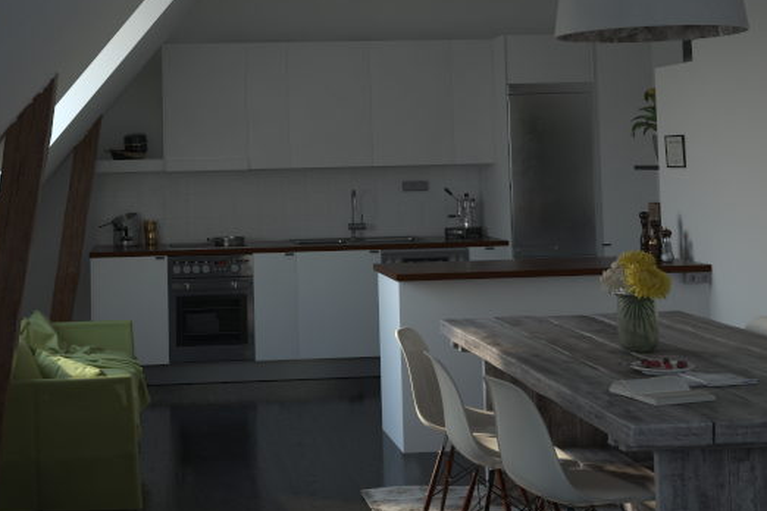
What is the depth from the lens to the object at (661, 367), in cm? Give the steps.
Opposite edges: (630, 367), (693, 366)
True size parallel to the image plane ≈ 21.1 cm
Size in pixels = √((693 − 630)² + (367 − 366)²) = 63 px
Focal length ≈ 1300 px
Distance from the camera = focal length × true size / size in pixels = 1300 × 21.1 / 63 = 435.4 cm
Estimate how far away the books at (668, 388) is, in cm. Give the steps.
Opposite edges: (609, 388), (715, 397)
True size parallel to the image plane ≈ 31.8 cm
Size in pixels = √((715 − 609)² + (397 − 388)²) = 106 px
Distance from the camera = focal length × true size / size in pixels = 1300 × 31.8 / 106 = 390.0 cm
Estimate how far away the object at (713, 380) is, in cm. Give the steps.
Opposite edges: (680, 375), (757, 379)
True size parallel to the image plane ≈ 24.5 cm
Size in pixels = √((757 − 680)² + (379 − 375)²) = 77 px
Distance from the camera = focal length × true size / size in pixels = 1300 × 24.5 / 77 = 413.6 cm
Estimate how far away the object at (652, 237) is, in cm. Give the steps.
Opposite edges: (655, 216), (656, 265)
True size parallel to the image plane ≈ 27.1 cm
Size in pixels = √((656 − 655)² + (265 − 216)²) = 49 px
Distance from the camera = focal length × true size / size in pixels = 1300 × 27.1 / 49 = 719.0 cm
